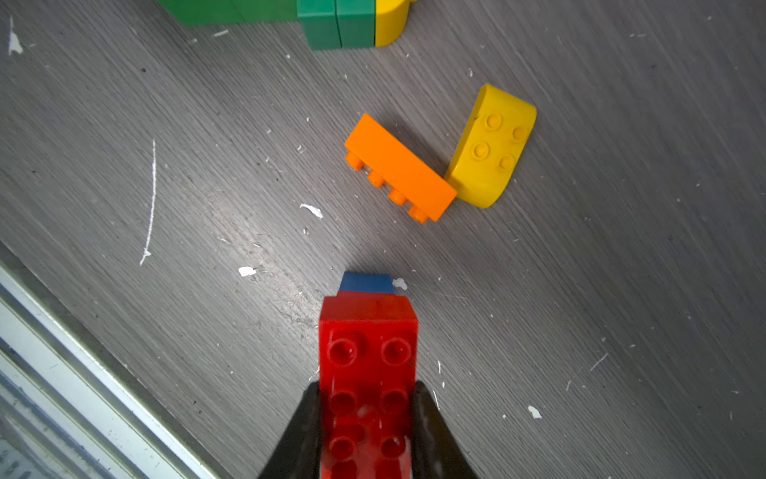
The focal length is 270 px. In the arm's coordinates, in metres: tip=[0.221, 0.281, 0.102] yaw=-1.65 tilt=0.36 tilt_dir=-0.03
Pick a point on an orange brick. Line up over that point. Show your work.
Orange brick: at (376, 150)
Where the gripper would land: (371, 394)
Error right in the image ≈ 0.001 m
Error up in the image ≈ 0.089 m
Image right, in the arm's axes = (cos(yaw), sin(yaw)) = (cos(-1.65), sin(-1.65)) = (-0.079, -0.997)
Image up, in the arm's axes = (-sin(yaw), cos(yaw)) = (0.997, -0.079)
Move = error right * image right + error up * image up = 0.001 * (-0.079, -0.997) + 0.089 * (0.997, -0.079) = (0.089, -0.008) m
Target = tip + move = (0.221, 0.281) + (0.089, -0.008) = (0.310, 0.273) m
Distance to move = sqrt(0.089^2 + (-0.008)^2) = 0.089 m
Already lined up (within 0.02 m)? 0.089 >= 0.02, so no
